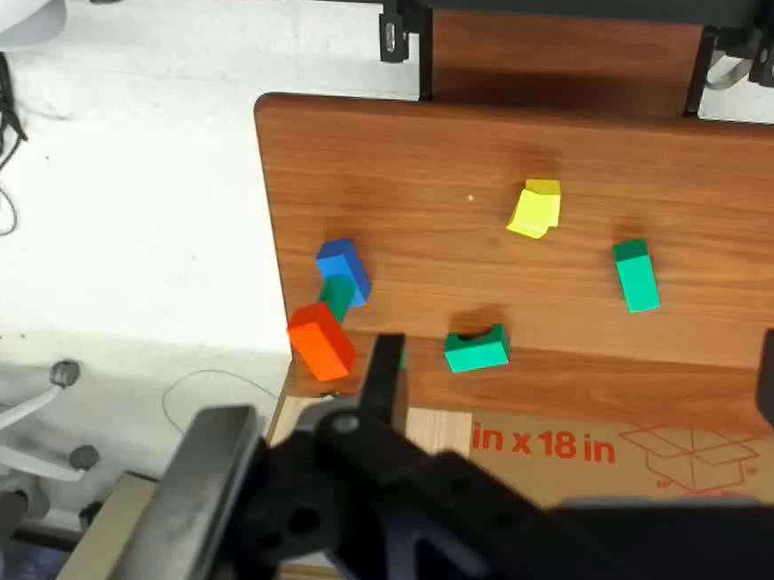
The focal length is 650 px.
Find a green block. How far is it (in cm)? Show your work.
Position in the image: (632, 257)
Opposite edges: (628, 241), (646, 310)
Apparent span = sqrt((646 - 628)**2 + (310 - 241)**2) = 71 px
True span ~ 6.7 cm
Distance from the camera = focal length * true span / apparent span = 650 * 6.7 / 71 = 61.3 cm
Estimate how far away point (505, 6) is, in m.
0.475
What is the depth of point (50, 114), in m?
1.390
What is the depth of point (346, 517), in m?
0.116
